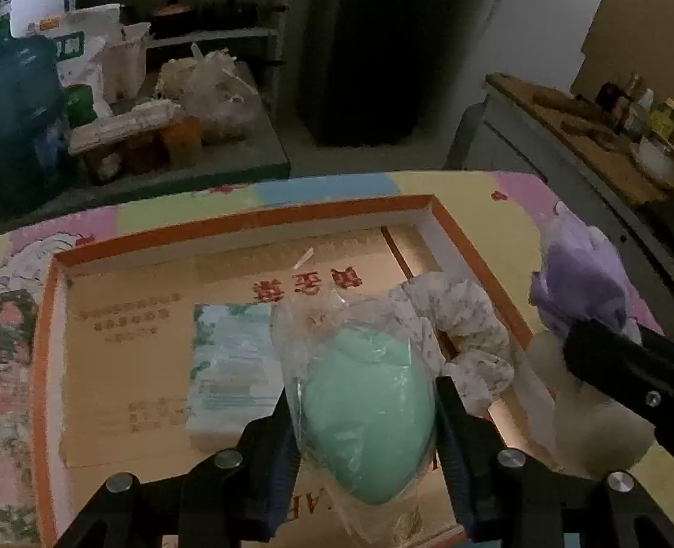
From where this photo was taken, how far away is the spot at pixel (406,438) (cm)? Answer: Estimated at 9 centimetres.
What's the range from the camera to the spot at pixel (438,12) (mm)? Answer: Close to 1430 millimetres.
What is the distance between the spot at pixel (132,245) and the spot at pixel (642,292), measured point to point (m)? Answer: Just about 0.87 metres.
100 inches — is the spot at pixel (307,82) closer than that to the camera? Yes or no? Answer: Yes
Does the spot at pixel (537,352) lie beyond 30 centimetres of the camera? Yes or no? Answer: No
